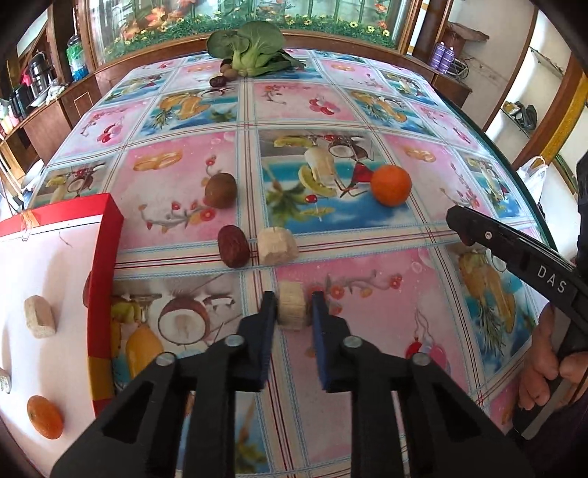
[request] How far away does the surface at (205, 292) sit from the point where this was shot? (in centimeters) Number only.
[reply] 12.5
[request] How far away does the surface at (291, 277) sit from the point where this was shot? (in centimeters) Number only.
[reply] 13.6
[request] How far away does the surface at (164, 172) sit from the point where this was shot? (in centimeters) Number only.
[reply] 17.0
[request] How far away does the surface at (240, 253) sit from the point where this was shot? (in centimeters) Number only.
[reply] 12.7
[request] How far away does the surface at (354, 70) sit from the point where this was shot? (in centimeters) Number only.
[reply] 36.5
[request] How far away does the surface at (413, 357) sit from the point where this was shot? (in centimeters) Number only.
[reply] 6.5
